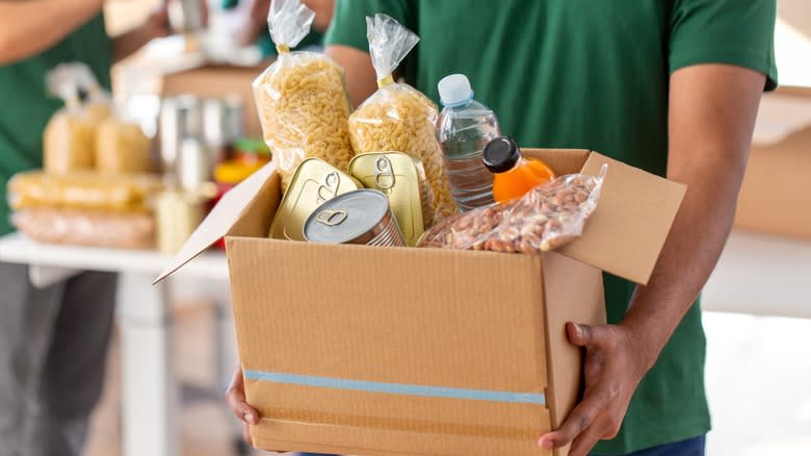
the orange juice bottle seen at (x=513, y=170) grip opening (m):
0.07
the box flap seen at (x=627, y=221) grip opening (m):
0.11
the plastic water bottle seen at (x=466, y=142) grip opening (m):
0.07
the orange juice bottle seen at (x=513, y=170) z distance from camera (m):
1.56
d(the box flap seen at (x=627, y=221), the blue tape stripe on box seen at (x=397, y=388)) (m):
0.29
